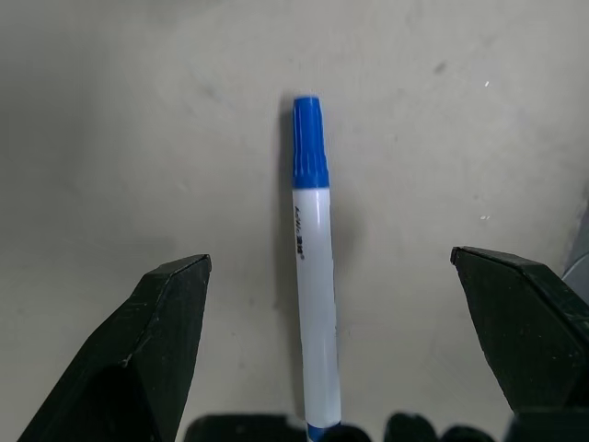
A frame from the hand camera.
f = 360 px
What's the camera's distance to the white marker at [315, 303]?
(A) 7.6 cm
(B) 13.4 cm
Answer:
B
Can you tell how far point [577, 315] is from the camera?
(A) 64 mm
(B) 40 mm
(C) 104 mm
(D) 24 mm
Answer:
A
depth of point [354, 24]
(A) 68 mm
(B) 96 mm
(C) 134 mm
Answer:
C
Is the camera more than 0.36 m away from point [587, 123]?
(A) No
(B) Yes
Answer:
A
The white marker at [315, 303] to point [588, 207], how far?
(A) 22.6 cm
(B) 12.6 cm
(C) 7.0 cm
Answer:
B
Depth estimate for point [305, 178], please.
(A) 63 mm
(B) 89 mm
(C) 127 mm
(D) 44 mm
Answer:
C
